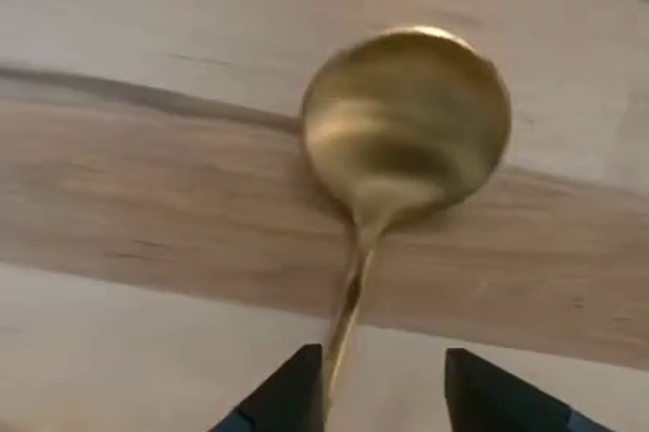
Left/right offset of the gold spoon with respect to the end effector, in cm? right by 0.1
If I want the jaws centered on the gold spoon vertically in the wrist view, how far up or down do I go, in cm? up by 5.1
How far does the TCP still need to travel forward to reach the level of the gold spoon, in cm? 0.7
